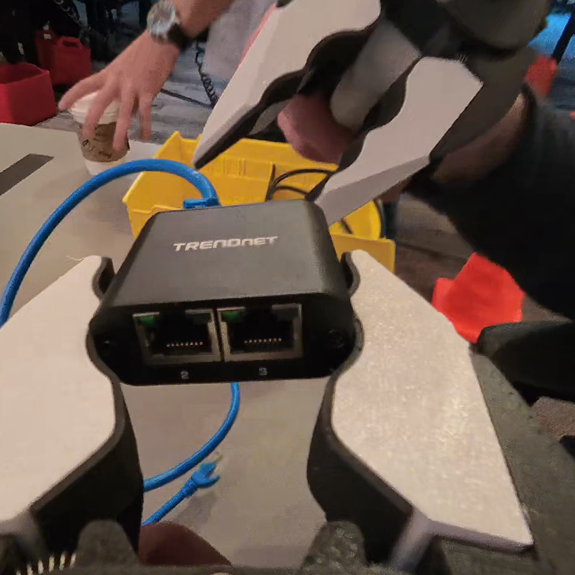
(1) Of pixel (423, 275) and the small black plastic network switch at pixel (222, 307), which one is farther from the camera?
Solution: Pixel (423, 275) sits farther back.
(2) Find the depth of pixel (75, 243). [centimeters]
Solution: 55.1cm.
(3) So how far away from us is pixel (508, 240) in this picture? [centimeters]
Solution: That's 31.4cm.
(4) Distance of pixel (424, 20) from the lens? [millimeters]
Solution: I'd estimate 190mm.
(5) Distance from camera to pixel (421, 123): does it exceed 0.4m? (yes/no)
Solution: No
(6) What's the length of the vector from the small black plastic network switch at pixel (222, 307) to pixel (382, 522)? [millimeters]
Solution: approx 44mm
